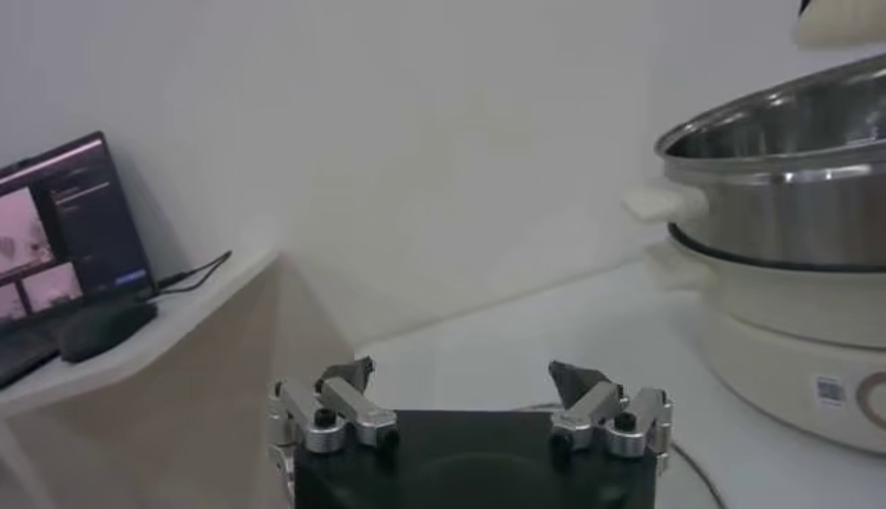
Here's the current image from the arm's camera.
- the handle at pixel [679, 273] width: 3.3 cm
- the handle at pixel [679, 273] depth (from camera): 35.9 cm
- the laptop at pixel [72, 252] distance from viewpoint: 69.6 cm
